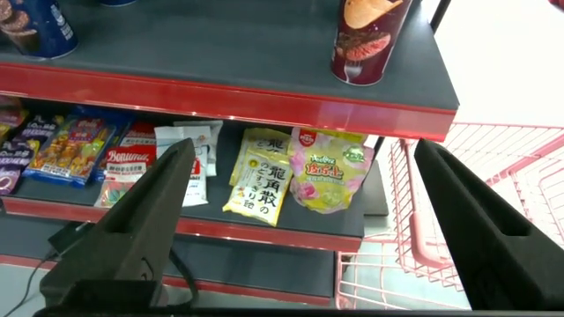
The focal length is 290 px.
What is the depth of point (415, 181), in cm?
50.2
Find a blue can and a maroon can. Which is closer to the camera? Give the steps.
Blue can: at (33, 25), depth ≈ 31.4 cm
Maroon can: at (371, 18), depth ≈ 27.5 cm
Depths: 27.5 < 31.4
Answer: maroon can
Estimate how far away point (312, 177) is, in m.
0.628
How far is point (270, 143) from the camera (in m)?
0.783
